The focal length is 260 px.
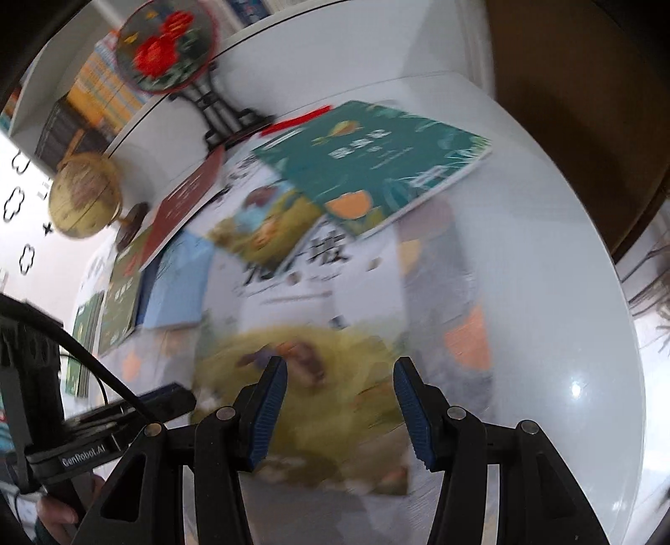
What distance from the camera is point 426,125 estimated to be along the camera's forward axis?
0.214 metres

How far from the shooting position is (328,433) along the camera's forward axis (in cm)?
14.3

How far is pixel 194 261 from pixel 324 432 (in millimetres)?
212

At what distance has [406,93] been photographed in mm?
274

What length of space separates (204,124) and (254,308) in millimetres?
414

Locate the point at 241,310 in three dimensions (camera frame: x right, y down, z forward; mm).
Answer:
(-78, 11, 198)

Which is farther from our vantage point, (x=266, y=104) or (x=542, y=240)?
(x=266, y=104)

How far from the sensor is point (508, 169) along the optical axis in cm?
17.5

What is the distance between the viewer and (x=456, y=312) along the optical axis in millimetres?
150

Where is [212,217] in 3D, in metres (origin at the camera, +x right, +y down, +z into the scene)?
(-0.141, -0.087, 0.254)

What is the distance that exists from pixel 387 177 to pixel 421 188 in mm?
31

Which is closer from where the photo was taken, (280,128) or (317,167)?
(317,167)

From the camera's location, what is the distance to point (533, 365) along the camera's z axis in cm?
12.0

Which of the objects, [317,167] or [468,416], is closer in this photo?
[468,416]

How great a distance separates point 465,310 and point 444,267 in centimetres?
3.3

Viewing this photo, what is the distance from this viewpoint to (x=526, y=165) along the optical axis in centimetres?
17.1

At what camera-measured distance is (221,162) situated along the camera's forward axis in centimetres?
31.2
